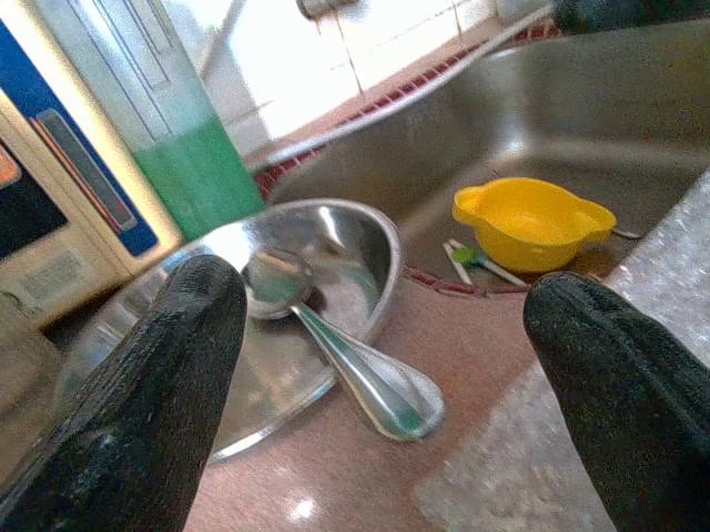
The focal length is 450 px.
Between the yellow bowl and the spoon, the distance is 34cm.
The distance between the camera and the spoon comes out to 14cm.
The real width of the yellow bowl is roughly 13cm.
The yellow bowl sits 43cm from the camera.
